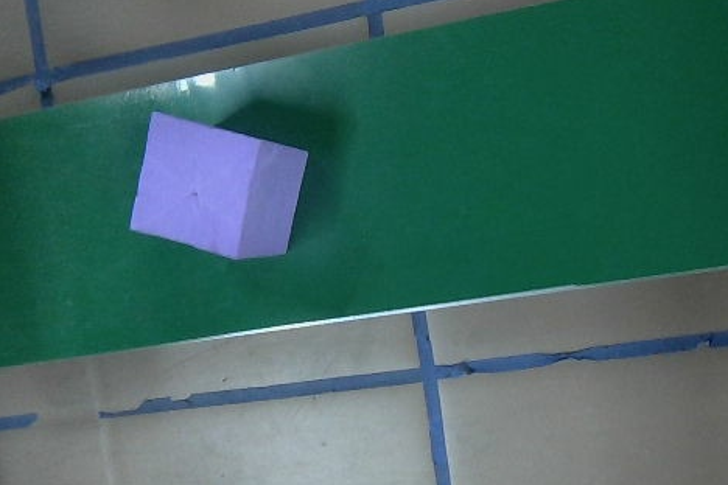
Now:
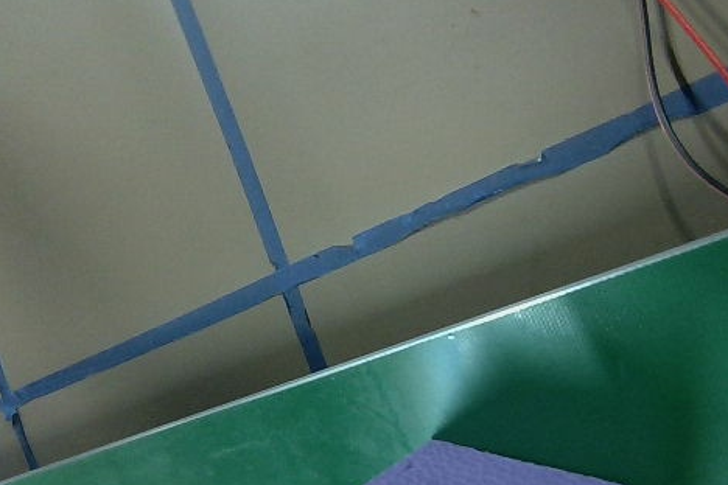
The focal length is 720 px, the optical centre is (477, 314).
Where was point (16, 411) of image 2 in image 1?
[49, 85]
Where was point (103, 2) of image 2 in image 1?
out of view
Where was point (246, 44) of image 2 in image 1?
out of view
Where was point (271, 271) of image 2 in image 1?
out of view
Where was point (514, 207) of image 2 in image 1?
out of view
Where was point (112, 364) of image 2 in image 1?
[183, 53]
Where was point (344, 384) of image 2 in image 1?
[476, 28]
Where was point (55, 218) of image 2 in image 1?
out of view
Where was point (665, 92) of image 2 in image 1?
out of view
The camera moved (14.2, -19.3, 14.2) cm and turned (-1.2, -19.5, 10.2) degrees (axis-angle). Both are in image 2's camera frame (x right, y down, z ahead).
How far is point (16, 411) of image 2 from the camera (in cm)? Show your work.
Match in image 1: (49, 85)
Lens distortion: small
With the camera's turn undone = (49, 85) rotated by (1.2, 19.5, -10.2) degrees = (302, 149)
Parallax in x = 302 - 16 = 286 px
Pixels from centre = 302 - 477 = -175 px
Depth = (focal length * move right - pixels from centre * move ahead) / parallax = (720 * 14.2 - (-175) * 14.2) / 286 = (10224 - (-2485)) / 286 = 12709 / 286 = 44.4 cm
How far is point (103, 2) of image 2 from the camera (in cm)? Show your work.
Match in image 1: out of view, so can't triangulate
Estimated depth: about 34.1 cm
